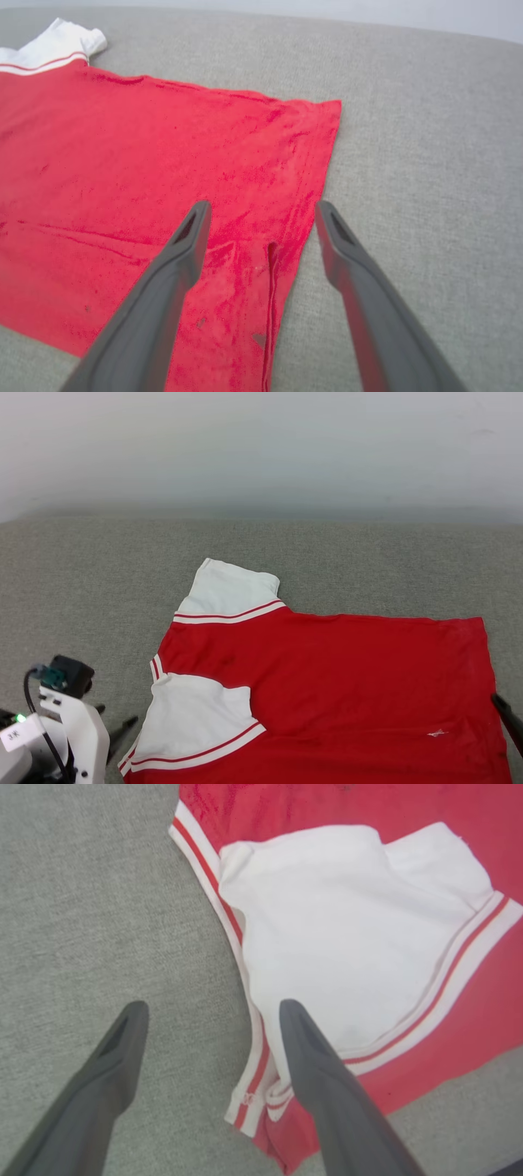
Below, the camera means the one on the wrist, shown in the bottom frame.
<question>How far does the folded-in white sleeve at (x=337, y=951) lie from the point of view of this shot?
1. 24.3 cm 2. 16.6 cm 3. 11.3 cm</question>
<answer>2</answer>
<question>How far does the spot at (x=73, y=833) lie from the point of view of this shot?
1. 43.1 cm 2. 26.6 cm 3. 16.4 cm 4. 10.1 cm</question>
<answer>3</answer>
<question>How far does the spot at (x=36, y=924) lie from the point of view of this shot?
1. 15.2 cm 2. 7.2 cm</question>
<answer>1</answer>
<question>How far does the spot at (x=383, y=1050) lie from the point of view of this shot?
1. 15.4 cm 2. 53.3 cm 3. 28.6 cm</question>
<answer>1</answer>
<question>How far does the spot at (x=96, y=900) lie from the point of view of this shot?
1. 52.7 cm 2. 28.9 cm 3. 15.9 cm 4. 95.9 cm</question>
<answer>3</answer>
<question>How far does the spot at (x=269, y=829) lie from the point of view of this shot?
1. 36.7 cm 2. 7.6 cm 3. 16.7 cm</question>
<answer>3</answer>
